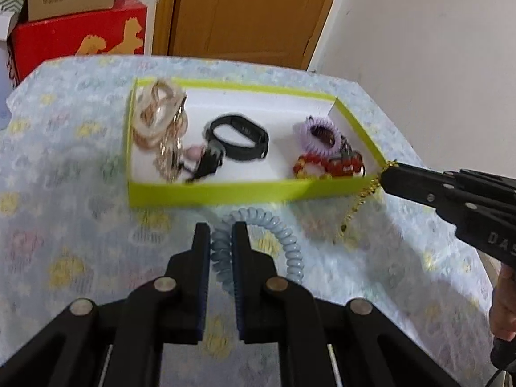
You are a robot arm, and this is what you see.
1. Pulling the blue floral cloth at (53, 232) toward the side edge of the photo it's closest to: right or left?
left
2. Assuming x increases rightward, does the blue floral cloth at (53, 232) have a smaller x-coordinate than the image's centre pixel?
yes
